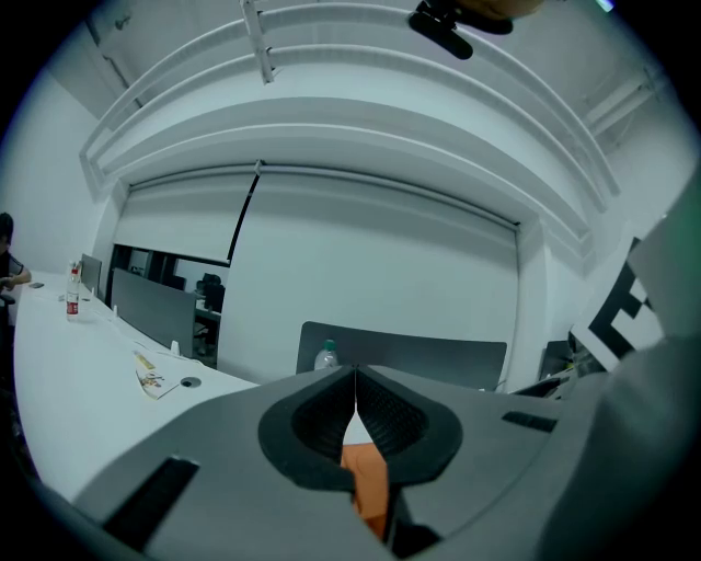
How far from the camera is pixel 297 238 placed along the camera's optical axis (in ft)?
2.674

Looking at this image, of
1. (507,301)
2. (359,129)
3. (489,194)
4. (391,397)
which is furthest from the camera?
(507,301)

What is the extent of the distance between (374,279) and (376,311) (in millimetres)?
157

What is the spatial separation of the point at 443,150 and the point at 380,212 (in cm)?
52.6

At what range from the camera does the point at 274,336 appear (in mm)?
755

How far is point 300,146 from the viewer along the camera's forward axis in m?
0.716

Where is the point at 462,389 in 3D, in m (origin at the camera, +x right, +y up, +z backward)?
(0.053, -0.052, -0.063)

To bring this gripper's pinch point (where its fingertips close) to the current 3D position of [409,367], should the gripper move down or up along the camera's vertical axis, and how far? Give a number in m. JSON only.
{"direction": "down", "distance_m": 0.232}

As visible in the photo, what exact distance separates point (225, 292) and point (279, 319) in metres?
0.361

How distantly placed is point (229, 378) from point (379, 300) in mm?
711

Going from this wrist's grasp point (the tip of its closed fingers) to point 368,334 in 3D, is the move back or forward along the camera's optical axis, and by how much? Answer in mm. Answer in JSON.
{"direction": "forward", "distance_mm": 391}

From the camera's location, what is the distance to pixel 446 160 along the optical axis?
680mm

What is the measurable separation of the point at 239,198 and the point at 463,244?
1381 millimetres

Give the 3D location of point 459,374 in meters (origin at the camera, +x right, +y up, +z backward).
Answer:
(0.402, -0.347, -0.516)

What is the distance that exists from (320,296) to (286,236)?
0.363 meters

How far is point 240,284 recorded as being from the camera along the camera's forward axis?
0.773m

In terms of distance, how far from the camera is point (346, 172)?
0.841 metres

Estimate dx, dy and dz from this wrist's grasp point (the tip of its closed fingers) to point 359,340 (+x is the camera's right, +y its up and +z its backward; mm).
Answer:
(14, -126, -387)

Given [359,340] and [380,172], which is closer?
[359,340]

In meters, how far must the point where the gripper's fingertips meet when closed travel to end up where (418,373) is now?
0.520

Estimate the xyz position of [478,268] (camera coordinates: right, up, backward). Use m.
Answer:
(0.749, 0.081, -0.855)

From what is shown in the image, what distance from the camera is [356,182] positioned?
870 mm

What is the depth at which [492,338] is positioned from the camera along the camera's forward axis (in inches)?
32.08

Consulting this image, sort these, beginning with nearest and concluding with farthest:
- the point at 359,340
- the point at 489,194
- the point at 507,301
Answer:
the point at 359,340
the point at 489,194
the point at 507,301

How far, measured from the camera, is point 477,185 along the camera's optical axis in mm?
739

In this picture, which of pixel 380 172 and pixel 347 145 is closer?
pixel 347 145

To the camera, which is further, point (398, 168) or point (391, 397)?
point (398, 168)
